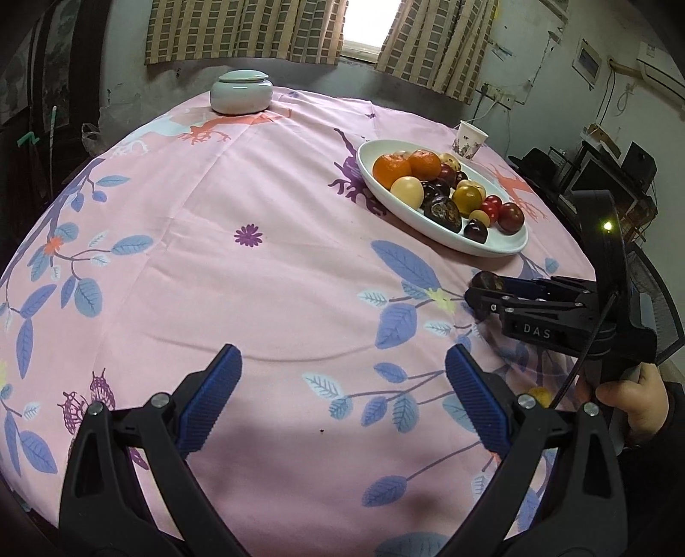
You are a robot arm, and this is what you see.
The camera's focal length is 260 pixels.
- Which object lies further away from the lens, the spot at pixel (336, 113) or the spot at pixel (149, 201)?
a) the spot at pixel (336, 113) b) the spot at pixel (149, 201)
- a
- How far does the spot at pixel (318, 285) sit from the spot at pixel (149, 201)?
a) 20.2 cm b) 4.4 cm c) 9.4 cm d) 2.0 cm
- a
- Tell me the distance from the viewpoint to the spot at pixel (298, 290).
a) 19.0 cm b) 13.1 cm
- a
